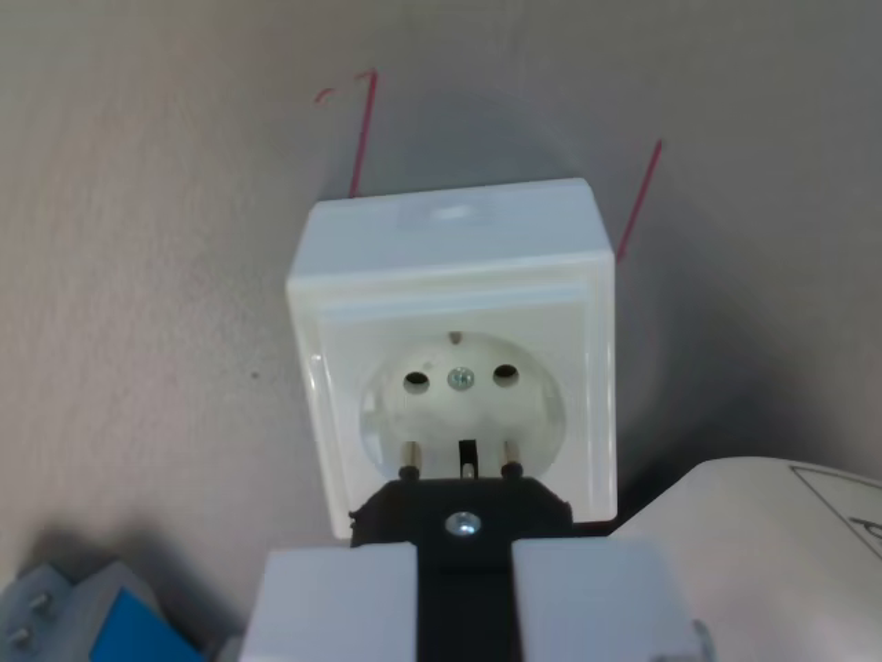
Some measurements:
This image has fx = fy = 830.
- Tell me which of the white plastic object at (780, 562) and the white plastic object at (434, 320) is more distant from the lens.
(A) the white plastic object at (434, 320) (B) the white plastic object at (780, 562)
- (B) the white plastic object at (780, 562)
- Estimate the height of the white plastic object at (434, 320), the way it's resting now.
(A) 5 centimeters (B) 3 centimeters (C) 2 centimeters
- (A) 5 centimeters
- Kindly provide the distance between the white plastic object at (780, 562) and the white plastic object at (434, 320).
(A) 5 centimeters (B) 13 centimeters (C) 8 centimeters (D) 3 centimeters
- (B) 13 centimeters
